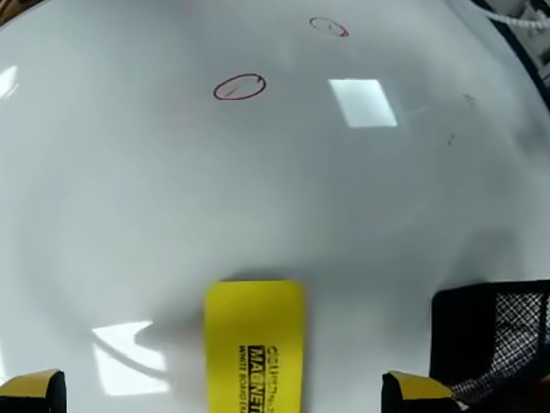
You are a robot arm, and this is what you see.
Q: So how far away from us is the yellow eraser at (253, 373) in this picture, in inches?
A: ~4.7 inches
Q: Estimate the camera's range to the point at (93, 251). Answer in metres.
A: ~0.150 metres
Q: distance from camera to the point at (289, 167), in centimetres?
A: ~18.0 centimetres
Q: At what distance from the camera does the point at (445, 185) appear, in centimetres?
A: ~19.5 centimetres
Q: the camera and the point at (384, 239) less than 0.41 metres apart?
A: Yes
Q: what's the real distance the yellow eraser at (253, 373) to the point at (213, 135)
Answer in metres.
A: ~0.146 metres
